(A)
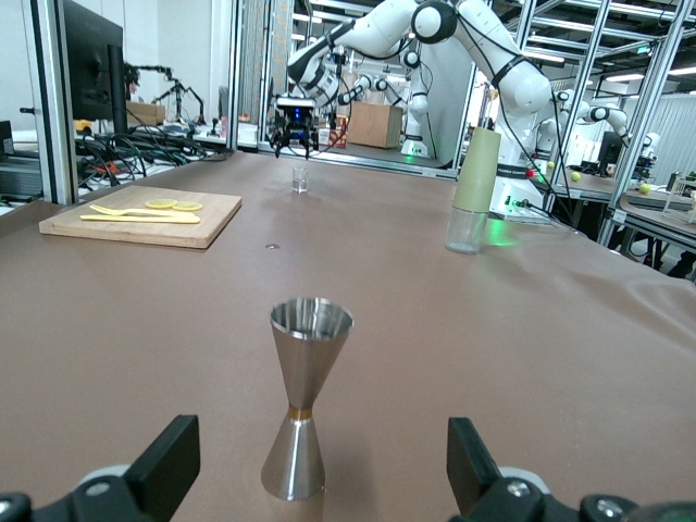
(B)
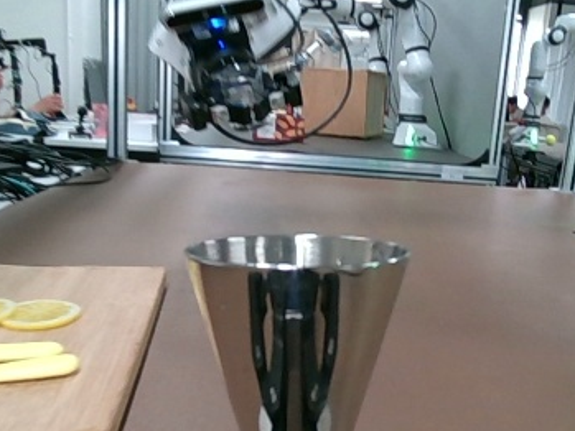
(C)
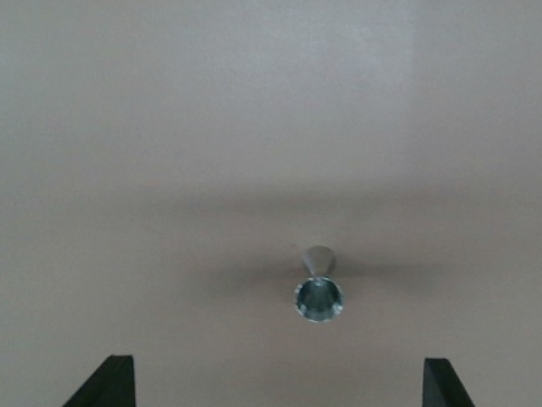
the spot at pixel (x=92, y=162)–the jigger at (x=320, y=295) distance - 31.1 cm
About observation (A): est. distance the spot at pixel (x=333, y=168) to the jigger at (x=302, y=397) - 168.3 cm
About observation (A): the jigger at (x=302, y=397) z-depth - 24.1 cm
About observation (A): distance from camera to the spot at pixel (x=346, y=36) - 114.2 cm
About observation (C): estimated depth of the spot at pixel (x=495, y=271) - 58.0 cm
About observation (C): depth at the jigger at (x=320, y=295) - 49.8 cm
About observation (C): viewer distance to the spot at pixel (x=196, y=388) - 64.9 cm
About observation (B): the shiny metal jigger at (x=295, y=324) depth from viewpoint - 11.1 cm
